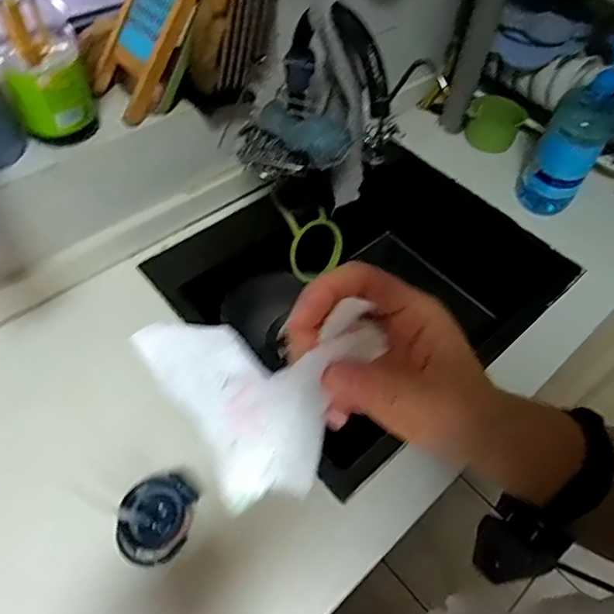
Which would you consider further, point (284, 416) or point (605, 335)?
point (605, 335)

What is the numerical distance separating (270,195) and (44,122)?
0.333 m

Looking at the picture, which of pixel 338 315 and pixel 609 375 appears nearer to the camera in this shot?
pixel 338 315

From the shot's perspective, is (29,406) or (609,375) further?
(609,375)

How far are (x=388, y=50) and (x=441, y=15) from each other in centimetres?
11.3

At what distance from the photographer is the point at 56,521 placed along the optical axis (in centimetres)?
57.3

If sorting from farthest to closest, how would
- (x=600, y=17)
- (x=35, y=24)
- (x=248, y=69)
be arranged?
(x=600, y=17), (x=248, y=69), (x=35, y=24)

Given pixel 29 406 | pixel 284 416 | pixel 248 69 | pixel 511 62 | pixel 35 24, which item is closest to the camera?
pixel 284 416

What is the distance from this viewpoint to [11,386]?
1.976 feet

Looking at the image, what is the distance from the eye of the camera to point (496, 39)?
2.884ft

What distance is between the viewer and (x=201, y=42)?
623 mm

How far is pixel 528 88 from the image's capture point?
3.003 ft

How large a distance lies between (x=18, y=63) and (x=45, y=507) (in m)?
0.484

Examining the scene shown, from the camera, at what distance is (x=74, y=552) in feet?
1.858

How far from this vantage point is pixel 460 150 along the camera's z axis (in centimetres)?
101.2

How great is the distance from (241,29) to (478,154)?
55.3 centimetres

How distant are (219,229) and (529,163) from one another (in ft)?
1.720

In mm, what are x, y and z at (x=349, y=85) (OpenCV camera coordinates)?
(50, -260, 599)

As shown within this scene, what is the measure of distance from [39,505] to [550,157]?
33.81 inches

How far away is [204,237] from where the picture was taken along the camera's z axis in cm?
78.3

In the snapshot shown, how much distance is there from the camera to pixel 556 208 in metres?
0.873

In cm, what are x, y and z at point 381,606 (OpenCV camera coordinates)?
(15.6, 62.7, 111.7)

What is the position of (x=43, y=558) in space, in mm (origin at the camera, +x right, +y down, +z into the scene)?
(-276, 262, 560)
